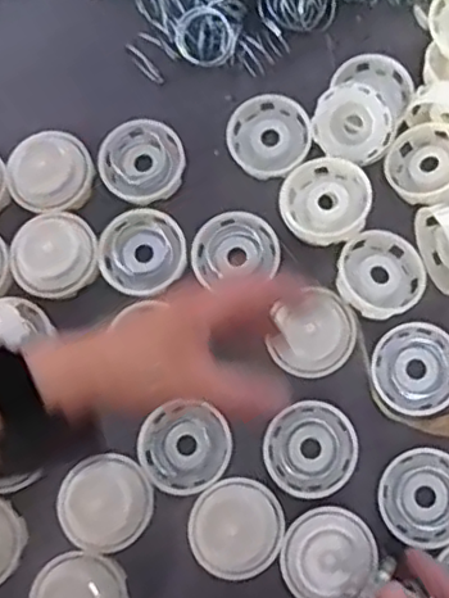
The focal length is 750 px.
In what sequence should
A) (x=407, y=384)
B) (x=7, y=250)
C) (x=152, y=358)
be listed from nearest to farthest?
(x=152, y=358) → (x=407, y=384) → (x=7, y=250)

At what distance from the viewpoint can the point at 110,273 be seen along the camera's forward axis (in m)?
0.553

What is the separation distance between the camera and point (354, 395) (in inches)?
20.01

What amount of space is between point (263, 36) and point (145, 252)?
0.621 ft

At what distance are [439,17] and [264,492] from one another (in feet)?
1.165

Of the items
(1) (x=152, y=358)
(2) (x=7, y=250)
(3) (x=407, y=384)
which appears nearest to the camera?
(1) (x=152, y=358)

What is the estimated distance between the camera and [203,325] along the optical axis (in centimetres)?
39.9

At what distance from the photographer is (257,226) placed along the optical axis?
534mm

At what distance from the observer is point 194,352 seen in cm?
39.6

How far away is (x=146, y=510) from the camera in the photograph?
0.513 meters

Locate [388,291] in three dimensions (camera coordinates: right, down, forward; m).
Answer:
(0.113, -0.005, 0.505)

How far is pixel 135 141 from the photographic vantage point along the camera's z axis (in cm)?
56.1

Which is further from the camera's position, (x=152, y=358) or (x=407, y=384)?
(x=407, y=384)

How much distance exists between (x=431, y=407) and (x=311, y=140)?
0.207 metres

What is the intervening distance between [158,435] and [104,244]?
0.139 metres

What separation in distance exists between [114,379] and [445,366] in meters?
0.234

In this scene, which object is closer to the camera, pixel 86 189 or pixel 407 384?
pixel 407 384

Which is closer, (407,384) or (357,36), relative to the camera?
(407,384)

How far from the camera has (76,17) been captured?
2.028 ft

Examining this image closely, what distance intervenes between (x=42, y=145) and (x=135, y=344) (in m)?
0.220

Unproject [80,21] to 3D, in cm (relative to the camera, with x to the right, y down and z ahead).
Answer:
(-11.7, -22.8, 62.0)

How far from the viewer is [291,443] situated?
1.675 feet

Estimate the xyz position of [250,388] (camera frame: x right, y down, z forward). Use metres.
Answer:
(0.015, 0.047, 0.404)
